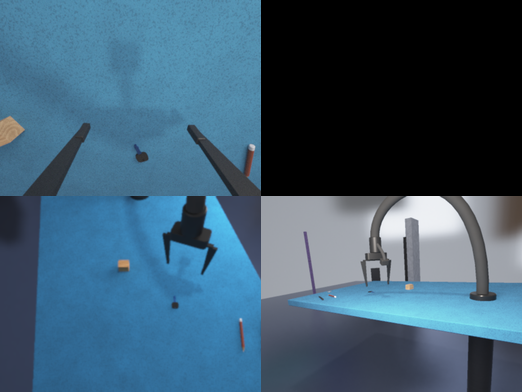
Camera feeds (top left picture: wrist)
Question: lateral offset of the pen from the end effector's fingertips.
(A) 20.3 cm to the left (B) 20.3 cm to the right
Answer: B

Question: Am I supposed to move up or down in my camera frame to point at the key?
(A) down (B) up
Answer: A

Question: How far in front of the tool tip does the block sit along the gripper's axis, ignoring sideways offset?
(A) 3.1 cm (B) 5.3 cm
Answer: A

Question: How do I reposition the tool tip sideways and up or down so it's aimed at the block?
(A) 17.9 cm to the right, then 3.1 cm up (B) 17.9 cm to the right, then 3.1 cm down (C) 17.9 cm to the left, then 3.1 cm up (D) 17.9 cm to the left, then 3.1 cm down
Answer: D

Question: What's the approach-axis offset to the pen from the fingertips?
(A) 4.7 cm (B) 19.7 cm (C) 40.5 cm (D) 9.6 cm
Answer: A

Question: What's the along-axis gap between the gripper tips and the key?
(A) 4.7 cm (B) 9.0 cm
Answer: A

